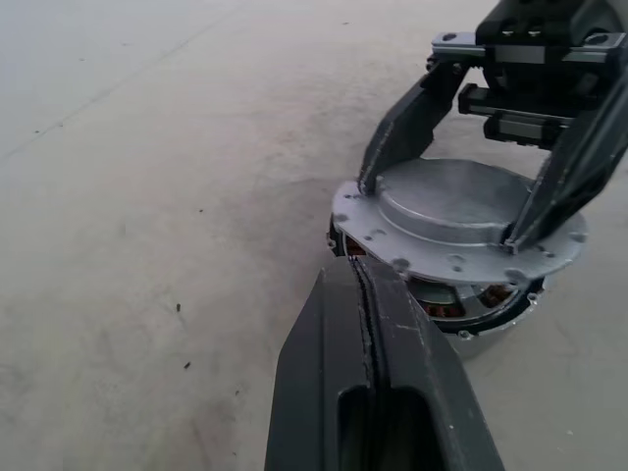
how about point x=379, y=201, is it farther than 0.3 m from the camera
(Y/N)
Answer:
N
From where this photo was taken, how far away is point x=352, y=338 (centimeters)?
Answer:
It's roughly 6.5 cm from the lens.
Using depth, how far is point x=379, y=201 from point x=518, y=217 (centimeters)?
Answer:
I get 5.2 cm.
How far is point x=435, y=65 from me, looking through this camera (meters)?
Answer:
Its depth is about 0.173 m.
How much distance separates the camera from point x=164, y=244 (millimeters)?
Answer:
It's about 187 mm away.
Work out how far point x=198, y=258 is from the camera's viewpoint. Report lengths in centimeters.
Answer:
Point x=198, y=258 sits about 18.3 cm away.
